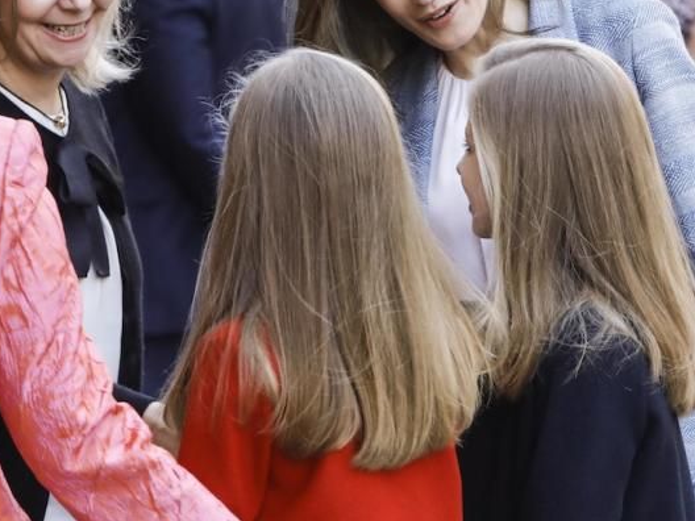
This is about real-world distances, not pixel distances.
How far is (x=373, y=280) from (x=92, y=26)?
1.15m

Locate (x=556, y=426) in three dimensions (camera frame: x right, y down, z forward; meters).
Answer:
(0.28, 0.22, 4.92)

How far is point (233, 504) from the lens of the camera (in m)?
4.81

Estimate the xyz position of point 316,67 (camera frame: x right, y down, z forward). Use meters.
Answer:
(-0.04, -0.26, 4.99)

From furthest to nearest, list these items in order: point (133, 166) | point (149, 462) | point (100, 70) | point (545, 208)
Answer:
1. point (133, 166)
2. point (100, 70)
3. point (545, 208)
4. point (149, 462)

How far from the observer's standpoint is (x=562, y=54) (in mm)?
5217

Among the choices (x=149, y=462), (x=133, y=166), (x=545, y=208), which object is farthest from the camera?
(x=133, y=166)

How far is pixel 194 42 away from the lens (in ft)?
27.9

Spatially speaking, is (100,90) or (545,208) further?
(100,90)

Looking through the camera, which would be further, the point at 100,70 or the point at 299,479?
the point at 100,70

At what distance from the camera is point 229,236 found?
5.02 metres

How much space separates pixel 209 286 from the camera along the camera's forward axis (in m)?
5.05

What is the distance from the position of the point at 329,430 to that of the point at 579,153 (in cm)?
64

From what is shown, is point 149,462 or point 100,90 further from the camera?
point 100,90

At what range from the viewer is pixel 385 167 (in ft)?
16.3

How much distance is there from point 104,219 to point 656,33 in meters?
0.93

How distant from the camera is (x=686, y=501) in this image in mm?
5097

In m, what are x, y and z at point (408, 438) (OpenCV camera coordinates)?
(0.08, 0.23, 4.83)

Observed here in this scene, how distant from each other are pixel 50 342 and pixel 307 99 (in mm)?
797

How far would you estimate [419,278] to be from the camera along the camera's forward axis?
4971 millimetres

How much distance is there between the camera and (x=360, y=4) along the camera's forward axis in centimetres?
625

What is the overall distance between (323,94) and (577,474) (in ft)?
1.99

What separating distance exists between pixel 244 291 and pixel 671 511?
0.65 metres
